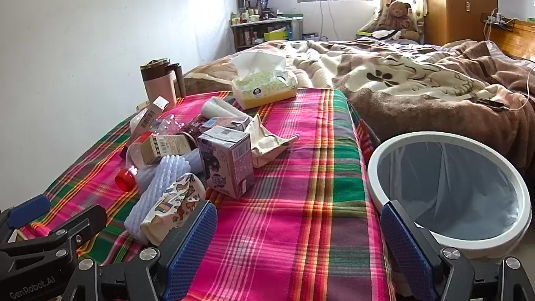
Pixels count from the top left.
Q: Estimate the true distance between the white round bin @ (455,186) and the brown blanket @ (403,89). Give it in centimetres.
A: 51 cm
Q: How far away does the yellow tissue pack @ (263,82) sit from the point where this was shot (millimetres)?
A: 519 mm
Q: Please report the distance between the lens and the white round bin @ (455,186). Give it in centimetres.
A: 36 cm
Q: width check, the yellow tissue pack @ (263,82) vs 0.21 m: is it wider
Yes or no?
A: no
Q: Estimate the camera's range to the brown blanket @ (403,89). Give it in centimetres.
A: 78 cm
